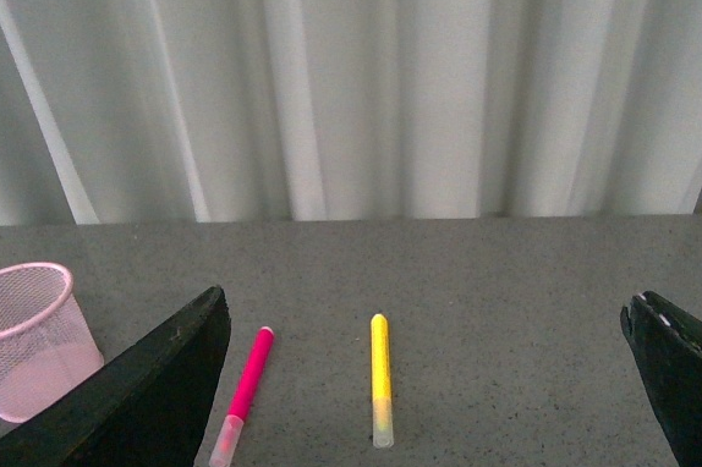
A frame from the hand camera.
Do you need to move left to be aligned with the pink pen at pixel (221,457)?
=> Yes
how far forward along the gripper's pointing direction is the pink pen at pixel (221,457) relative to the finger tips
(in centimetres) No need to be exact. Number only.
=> 13
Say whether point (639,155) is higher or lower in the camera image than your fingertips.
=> Higher
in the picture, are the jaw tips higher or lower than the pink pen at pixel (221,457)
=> Higher
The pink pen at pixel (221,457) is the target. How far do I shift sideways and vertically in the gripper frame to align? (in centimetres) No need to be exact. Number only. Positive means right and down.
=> (-12, 27)
